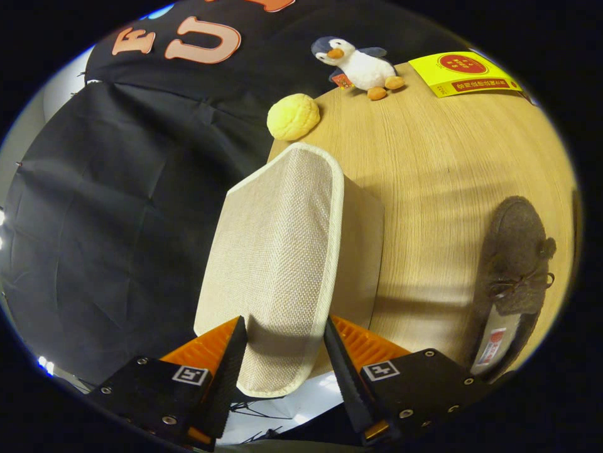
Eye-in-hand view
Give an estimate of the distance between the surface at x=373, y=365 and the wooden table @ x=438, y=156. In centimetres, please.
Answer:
33.2 centimetres
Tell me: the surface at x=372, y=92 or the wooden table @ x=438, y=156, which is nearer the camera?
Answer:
the wooden table @ x=438, y=156
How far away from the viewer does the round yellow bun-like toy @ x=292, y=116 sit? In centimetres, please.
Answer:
46.3 centimetres
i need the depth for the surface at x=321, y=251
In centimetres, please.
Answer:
13.5 centimetres
